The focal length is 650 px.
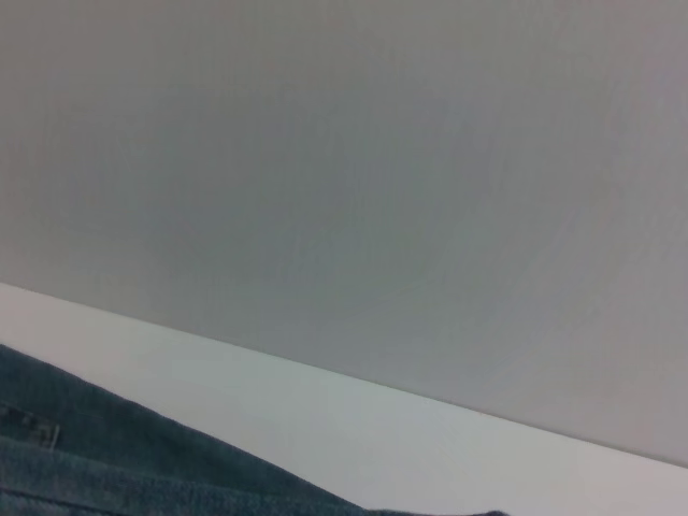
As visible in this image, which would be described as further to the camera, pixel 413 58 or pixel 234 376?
pixel 234 376

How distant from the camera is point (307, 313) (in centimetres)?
47.9

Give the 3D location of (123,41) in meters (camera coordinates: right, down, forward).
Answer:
(-0.136, -0.131, 0.393)

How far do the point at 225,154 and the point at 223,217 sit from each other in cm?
4.9

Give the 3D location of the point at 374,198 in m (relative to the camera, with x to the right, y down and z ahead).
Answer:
(0.015, -0.039, 0.414)

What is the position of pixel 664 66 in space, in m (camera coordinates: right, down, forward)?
(0.160, -0.099, 0.335)

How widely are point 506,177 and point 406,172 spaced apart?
6.0 cm

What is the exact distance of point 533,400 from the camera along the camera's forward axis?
0.476 metres

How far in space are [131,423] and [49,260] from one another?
15.8 centimetres

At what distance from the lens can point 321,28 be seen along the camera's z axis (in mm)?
364

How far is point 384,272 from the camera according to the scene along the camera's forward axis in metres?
0.444

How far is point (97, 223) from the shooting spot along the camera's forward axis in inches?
18.63

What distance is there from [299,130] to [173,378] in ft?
0.668

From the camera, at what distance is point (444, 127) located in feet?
1.244

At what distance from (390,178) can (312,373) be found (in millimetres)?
177

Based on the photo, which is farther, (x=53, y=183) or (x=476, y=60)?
(x=53, y=183)

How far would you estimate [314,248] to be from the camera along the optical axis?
0.446 m

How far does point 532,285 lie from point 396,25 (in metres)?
0.184

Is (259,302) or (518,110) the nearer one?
(518,110)

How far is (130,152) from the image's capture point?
434mm

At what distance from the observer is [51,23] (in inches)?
15.59
